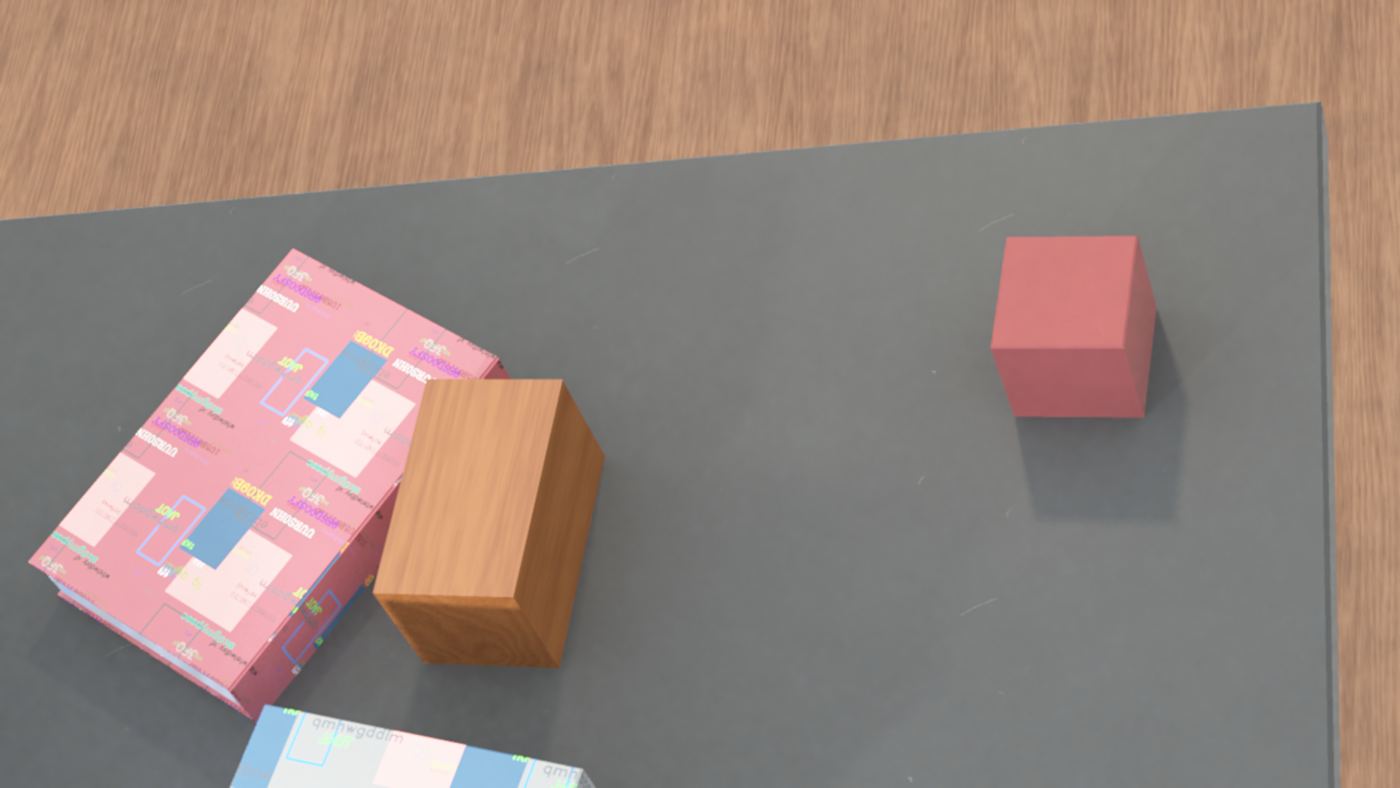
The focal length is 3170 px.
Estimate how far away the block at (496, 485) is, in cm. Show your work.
Actual size ≈ 11.5 cm
Endpoints: (458, 663), (520, 379)
Size in pixels = sqrt((520 - 458)^2 + (663 - 379)^2) = 291 px
Depth = focal length * actual size / size in pixels = 3170 * 11.5 / 291 = 125.3 cm
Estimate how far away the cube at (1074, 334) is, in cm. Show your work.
Actual size ≈ 7.0 cm
Endpoints: (1074, 237), (1074, 416)
Size in pixels = 416 - 237 = 179 px
Depth = focal length * actual size / size in pixels = 3170 * 7.0 / 179 = 124.0 cm
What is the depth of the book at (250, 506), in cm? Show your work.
Actual size ≈ 17.7 cm
Endpoints: (139, 647), (408, 310)
Size in pixels = sqrt((408 - 139)^2 + (647 - 310)^2) = 431 px
Depth = focal length * actual size / size in pixels = 3170 * 17.7 / 431 = 130.2 cm
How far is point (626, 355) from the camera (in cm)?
131.9
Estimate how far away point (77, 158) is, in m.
2.53
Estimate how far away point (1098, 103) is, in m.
2.29
